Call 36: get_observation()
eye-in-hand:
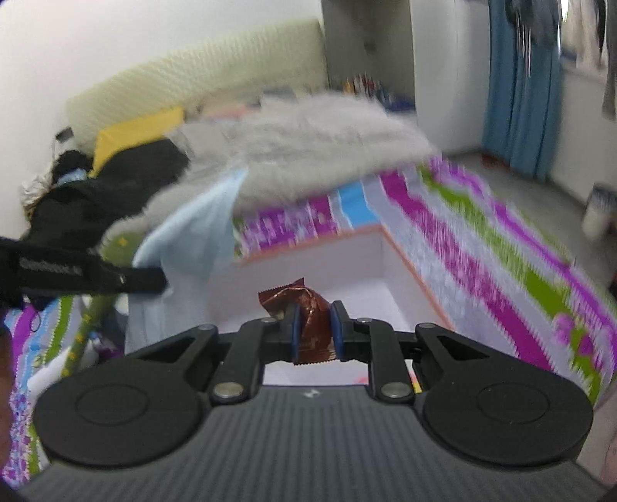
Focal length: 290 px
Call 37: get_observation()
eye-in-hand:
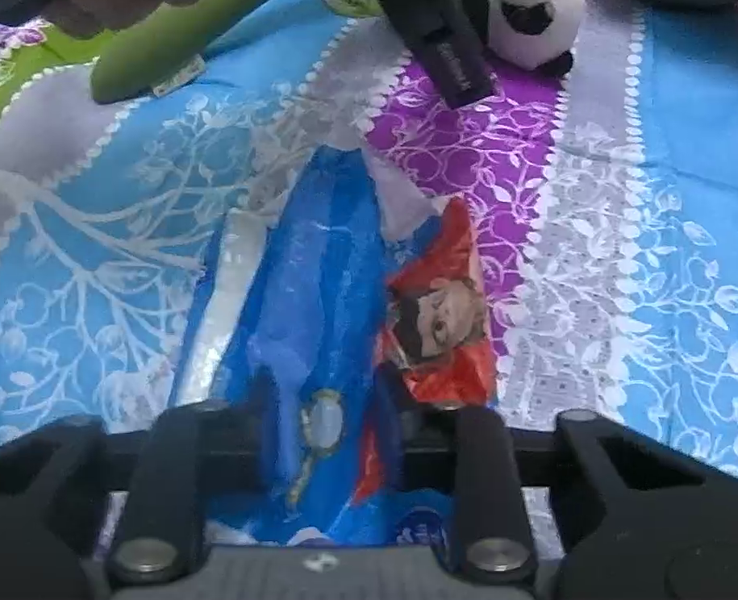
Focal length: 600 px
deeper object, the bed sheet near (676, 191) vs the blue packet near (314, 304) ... bed sheet
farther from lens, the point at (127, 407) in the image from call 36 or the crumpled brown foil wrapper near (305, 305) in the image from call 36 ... crumpled brown foil wrapper near (305, 305) in the image from call 36
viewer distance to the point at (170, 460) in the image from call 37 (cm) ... 7.9
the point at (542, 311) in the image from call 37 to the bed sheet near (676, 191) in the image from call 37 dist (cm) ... 9.3
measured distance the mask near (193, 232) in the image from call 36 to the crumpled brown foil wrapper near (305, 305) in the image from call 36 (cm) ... 10.2
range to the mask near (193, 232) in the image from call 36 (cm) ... 18.8
